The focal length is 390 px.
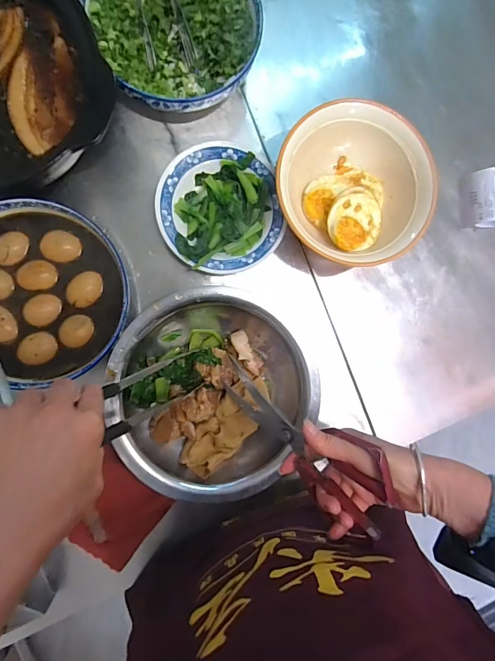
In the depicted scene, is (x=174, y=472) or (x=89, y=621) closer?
(x=174, y=472)

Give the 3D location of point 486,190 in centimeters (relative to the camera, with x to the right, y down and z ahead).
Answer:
(34.8, -20.4, 57.4)

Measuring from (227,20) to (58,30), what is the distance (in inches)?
8.29

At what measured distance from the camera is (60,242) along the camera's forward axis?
1.593 ft

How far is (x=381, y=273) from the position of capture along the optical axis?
60.0cm

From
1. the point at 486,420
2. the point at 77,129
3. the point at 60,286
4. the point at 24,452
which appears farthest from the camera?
the point at 486,420

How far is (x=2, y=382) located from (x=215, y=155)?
0.38m

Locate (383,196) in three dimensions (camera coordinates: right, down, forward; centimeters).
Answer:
(19.2, -18.9, 55.6)

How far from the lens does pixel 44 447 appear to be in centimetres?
25.7

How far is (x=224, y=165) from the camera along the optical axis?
521 millimetres

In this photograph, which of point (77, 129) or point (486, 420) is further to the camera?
point (486, 420)

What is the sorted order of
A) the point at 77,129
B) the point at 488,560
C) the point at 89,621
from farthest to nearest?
the point at 89,621 → the point at 77,129 → the point at 488,560

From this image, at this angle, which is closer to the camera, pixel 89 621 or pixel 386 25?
pixel 386 25

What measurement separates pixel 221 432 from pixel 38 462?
28.1 cm

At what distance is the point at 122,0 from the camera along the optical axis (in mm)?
499

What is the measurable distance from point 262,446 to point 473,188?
49.3cm

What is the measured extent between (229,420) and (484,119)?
1.969 feet

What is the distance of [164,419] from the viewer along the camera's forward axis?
511mm

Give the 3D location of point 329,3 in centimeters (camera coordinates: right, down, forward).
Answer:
(12.0, -47.9, 57.8)

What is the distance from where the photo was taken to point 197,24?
0.52m

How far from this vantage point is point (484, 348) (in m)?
0.61

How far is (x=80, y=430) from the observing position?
27.2 centimetres

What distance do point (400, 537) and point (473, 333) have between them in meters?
0.35
